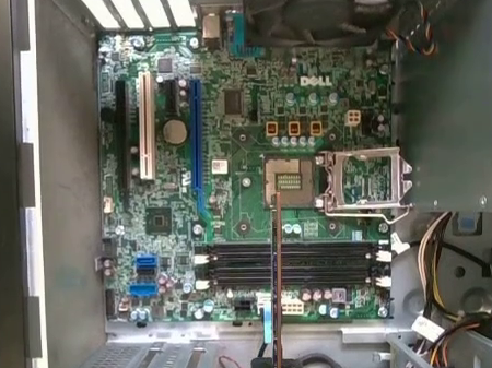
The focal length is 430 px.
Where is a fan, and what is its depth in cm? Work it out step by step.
Location: (335, 13)
Endpoints: (245, 13), (396, 13)
Size in pixels = 396 - 245 = 151 px
Actual size ≈ 9.1 cm
Distance = focal length * actual size / size in pixels = 430 * 9.1 / 151 = 25.9 cm
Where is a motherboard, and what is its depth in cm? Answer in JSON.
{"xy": [218, 125], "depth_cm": 36.1}
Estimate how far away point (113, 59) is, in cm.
35.7
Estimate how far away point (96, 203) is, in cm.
35.9
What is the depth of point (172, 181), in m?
0.363
